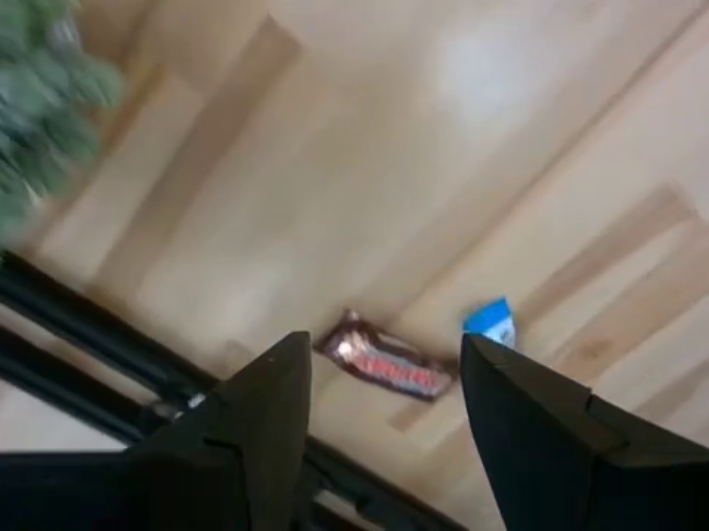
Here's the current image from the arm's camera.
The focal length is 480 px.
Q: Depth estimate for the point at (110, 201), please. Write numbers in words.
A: eleven inches
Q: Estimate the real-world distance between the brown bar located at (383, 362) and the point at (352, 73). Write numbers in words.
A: seven inches
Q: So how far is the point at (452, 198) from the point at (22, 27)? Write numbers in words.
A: eight inches
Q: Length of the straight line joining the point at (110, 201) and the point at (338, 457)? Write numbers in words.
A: nine inches
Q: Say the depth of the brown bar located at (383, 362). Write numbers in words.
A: twelve inches
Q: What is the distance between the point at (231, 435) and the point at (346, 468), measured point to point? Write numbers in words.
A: twelve inches
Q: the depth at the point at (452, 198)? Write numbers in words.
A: eleven inches
